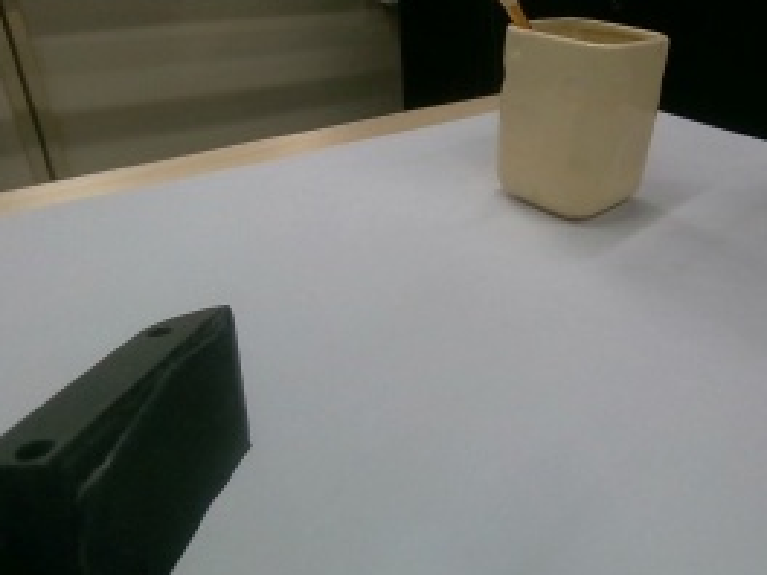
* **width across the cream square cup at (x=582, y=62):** 9.6 centimeters
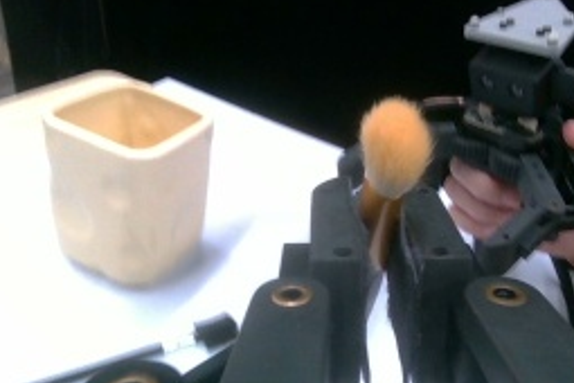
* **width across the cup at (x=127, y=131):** 9.5 centimeters
